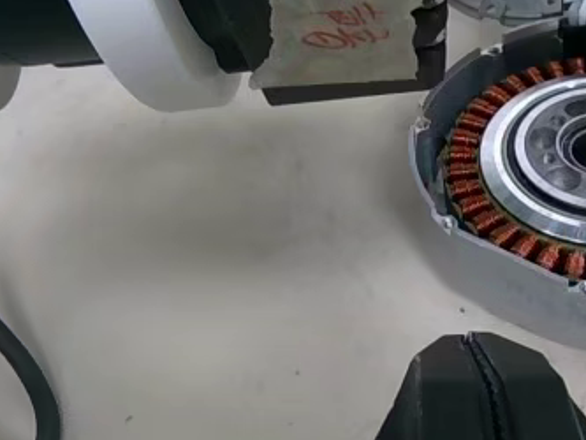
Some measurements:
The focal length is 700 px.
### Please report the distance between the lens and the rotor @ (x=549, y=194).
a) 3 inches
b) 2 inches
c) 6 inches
c) 6 inches

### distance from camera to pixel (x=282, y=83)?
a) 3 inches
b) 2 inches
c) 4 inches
c) 4 inches

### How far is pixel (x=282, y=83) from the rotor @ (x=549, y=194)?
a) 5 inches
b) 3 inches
b) 3 inches

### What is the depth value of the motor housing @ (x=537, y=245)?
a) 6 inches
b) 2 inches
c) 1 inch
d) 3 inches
a) 6 inches

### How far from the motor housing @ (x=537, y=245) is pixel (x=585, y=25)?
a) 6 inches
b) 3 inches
b) 3 inches

